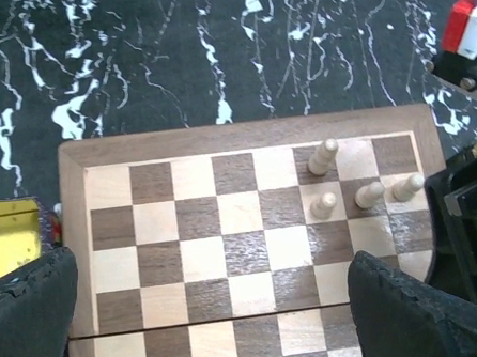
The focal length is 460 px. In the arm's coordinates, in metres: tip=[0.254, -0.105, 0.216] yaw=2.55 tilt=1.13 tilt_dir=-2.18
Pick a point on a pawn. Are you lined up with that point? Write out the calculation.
Pawn: at (322, 157)
Spot straight below the gripper: (205, 294)
Offset right in the image ≈ 0.081 m
Offset up in the image ≈ 0.094 m
Image right, in the arm's axes = (cos(yaw), sin(yaw)) = (cos(2.55), sin(2.55)) = (-0.830, 0.558)
Image up, in the arm's axes = (-sin(yaw), cos(yaw)) = (-0.558, -0.830)
Move = offset right × image right + offset up × image up = 0.081 × (-0.830, 0.558) + 0.094 × (-0.558, -0.830) = (-0.120, -0.033) m
Target = tip + move = (0.254, -0.105) + (-0.120, -0.033) = (0.134, -0.138) m
Length of the move = √((-0.120)² + (-0.033)²) = 0.124 m
Lined up (within 0.02 m)? 0.124 ≥ 0.02, so no
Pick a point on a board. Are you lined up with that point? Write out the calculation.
Board: at (202, 248)
Spot straight below the gripper: (205, 294)
Offset right in the image ≈ -0.003 m
Offset up in the image ≈ 0.032 m
Image right, in the arm's axes = (cos(yaw), sin(yaw)) = (cos(2.55), sin(2.55)) = (-0.830, 0.558)
Image up, in the arm's axes = (-sin(yaw), cos(yaw)) = (-0.558, -0.830)
Move = offset right × image right + offset up × image up = -0.003 × (-0.830, 0.558) + 0.032 × (-0.558, -0.830) = (-0.015, -0.028) m
Target = tip + move = (0.254, -0.105) + (-0.015, -0.028) = (0.239, -0.133) m
Length of the move = √((-0.015)² + (-0.028)²) = 0.032 m
Lined up (within 0.02 m)? 0.032 ≥ 0.02, so no
